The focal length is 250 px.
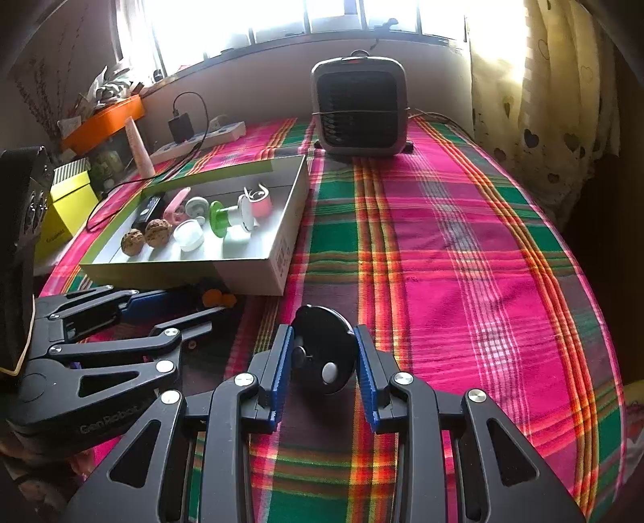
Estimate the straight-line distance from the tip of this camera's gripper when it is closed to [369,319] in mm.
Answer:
31

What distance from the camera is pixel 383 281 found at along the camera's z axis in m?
0.16

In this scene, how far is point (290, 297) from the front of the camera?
0.16 metres

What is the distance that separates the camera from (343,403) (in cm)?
11.1

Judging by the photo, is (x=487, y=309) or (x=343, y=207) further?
(x=343, y=207)

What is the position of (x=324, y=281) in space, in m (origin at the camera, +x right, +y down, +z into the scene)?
(0.003, 0.008, 0.165)

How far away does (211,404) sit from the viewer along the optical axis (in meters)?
0.06

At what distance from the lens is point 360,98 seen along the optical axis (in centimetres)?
23.1

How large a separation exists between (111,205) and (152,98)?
0.39 meters

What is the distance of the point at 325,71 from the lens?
219 mm

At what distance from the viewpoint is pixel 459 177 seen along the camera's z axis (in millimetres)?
243

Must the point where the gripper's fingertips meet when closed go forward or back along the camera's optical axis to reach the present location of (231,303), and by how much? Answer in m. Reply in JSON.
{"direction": "forward", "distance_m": 0.023}

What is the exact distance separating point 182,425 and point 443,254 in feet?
0.60

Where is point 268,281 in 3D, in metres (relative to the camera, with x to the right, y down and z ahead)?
(-0.032, 0.007, 0.150)

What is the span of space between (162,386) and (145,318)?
82 millimetres

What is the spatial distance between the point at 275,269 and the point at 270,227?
0.08 m

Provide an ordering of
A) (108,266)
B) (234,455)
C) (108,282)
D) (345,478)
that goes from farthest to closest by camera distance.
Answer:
(108,282)
(108,266)
(345,478)
(234,455)

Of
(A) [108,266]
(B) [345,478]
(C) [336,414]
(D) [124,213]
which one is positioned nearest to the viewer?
(B) [345,478]

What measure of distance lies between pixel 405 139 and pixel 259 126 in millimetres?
379

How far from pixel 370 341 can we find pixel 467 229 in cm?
14.6

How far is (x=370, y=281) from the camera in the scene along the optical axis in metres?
0.16

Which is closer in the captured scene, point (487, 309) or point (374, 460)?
point (374, 460)

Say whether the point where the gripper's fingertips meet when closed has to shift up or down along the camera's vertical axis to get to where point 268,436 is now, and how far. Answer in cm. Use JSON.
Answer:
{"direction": "down", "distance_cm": 4.7}

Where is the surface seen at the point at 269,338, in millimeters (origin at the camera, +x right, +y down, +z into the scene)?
(-30, 41, 142)

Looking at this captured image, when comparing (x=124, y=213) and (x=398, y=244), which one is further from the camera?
(x=124, y=213)

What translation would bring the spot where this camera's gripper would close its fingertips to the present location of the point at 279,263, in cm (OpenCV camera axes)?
(-2.6, -4.0, 2.1)

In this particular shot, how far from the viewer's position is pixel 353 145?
277 millimetres
